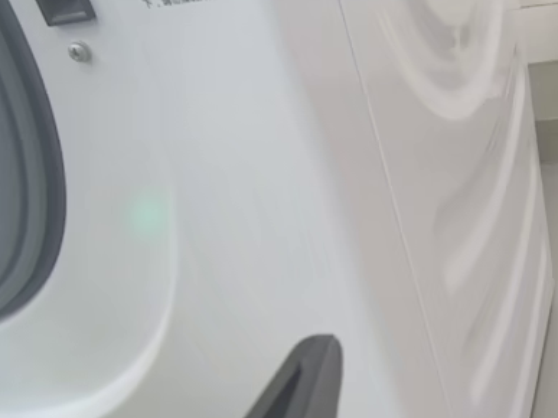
| farther item, point x=313, y=48 vs point x=19, y=32 | point x=19, y=32 |
| point x=496, y=189 to point x=505, y=126 straight line (mm) | 53 |
| line length point x=98, y=205 to point x=19, y=32 (mm) | 80 |
| Euclidean distance point x=503, y=199 to point x=407, y=358 (mm) | 218 |
| point x=505, y=126 range from camera (mm) | 507 |
